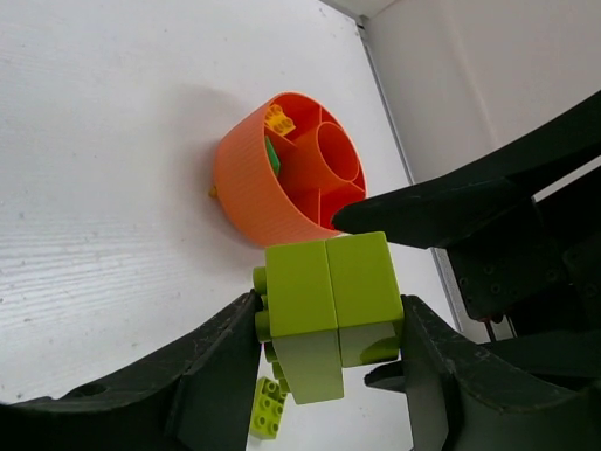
toward the green brick at (363, 276), the camera-relative depth direction for the orange dish at (290, 207): closer
Vertical direction in the photo, the orange dish at (290, 207) to the green brick at (363, 276): down.
